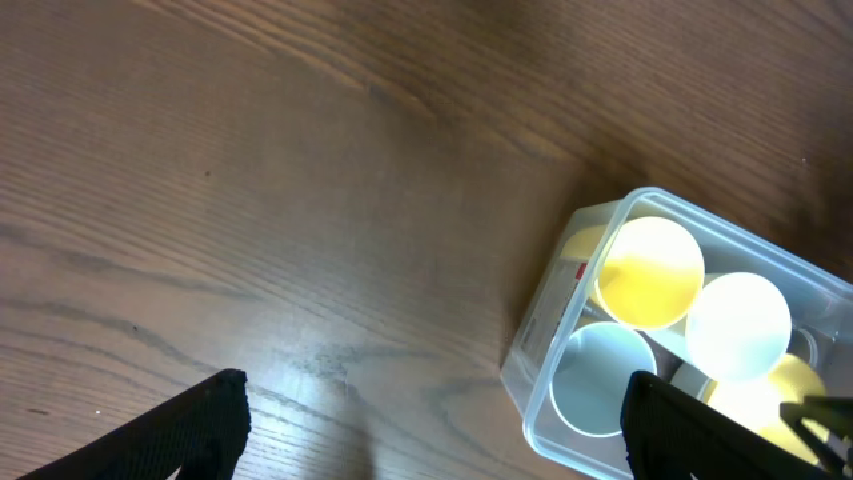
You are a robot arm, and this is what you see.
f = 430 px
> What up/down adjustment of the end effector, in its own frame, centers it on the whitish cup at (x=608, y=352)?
5.4 inches down
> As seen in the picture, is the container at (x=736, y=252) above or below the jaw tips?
above
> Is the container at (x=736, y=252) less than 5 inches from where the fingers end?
nope
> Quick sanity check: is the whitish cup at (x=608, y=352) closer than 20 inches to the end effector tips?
yep
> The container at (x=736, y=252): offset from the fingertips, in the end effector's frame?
8.8 inches right, 2.9 inches down, 8.1 inches forward
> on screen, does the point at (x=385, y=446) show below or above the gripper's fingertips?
below
